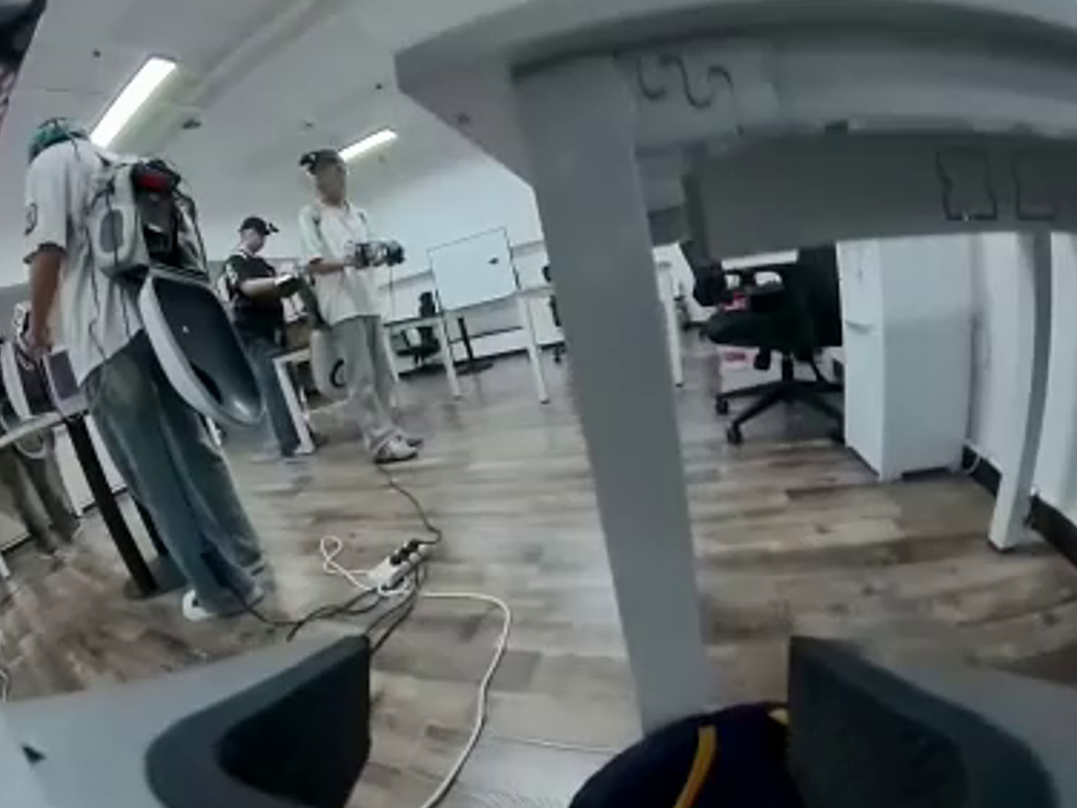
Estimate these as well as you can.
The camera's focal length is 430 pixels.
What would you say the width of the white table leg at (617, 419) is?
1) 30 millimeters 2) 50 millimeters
2) 50 millimeters
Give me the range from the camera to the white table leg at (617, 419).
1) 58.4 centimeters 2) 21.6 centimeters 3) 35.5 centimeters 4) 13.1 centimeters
2) 21.6 centimeters
